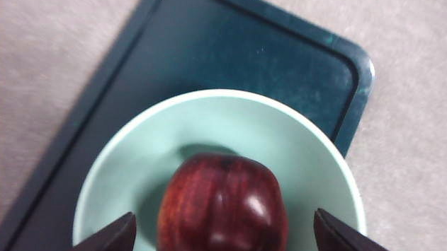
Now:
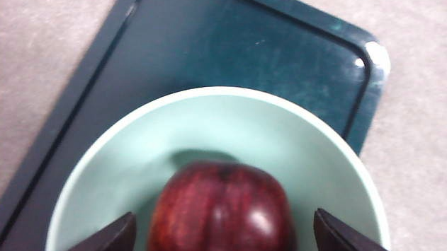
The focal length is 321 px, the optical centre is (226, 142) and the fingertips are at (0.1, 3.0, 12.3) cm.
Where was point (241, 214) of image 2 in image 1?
[240, 197]
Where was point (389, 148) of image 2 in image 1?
[373, 149]
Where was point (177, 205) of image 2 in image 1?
[185, 188]
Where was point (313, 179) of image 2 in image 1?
[303, 171]
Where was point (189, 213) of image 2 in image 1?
[195, 195]
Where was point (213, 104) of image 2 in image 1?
[217, 104]
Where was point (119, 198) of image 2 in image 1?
[134, 183]
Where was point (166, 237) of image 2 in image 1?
[176, 214]
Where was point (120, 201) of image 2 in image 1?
[135, 185]
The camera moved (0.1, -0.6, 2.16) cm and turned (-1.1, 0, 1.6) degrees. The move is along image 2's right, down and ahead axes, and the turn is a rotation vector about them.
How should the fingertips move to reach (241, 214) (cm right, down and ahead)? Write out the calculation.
Same point in image 1: (240, 197)
Lens distortion: small
With the camera's turn undone = (240, 197) rotated by (1.1, 0, -1.6) degrees = (241, 190)
Parallax in y = 190 - 214 = -24 px
Pixels from centre = 190 - 142 = 48 px
Depth = (focal length × move down - pixels from centre × move ahead) / parallax = (321 × (-0.6) - 48 × 2.16) / (-24) = (-192.6 - 103.68) / (-24) = -296.28 / (-24) = 12.3 cm
Right of the camera = (x - centre x) × depth / focal length = (241 - 226) × 12.3 / 321 = 0.6 cm
Down from the camera = (y - centre y) × depth / focal length = (214 - 142) × 12.3 / 321 = 2.8 cm
From the fingertips = (right, down, depth) - fingertips = (0.6, 2.8, 12.3) - (0.1, 3.0, 12.3) = (0.5, -0.2, 0.0) cm
If I closed now, would that point be between the fingertips? yes
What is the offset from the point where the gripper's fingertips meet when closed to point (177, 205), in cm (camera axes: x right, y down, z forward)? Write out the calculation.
Same point in image 1: (185, 188)
Lens distortion: small
With the camera's turn undone = (185, 188) rotated by (1.1, 0, -1.6) degrees = (186, 183)
Parallax in y = 183 - 205 = -22 px
Pixels from centre = 183 - 142 = 41 px
Depth = (focal length × move down - pixels from centre × move ahead) / parallax = (321 × (-0.6) - 41 × 2.16) / (-22) = (-192.6 - 88.56) / (-22) = -281.16 / (-22) = 12.8 cm
Right of the camera = (x - centre x) × depth / focal length = (177 - 226) × 12.8 / 321 = -2.0 cm
Down from the camera = (y - centre y) × depth / focal length = (205 - 142) × 12.8 / 321 = 2.5 cm
From the fingertips = (right, down, depth) - fingertips = (-2.0, 2.5, 12.8) - (0.1, 3.0, 12.3) = (-2.1, -0.5, 0.5) cm
If I closed now, would that point be between the fingertips? maybe
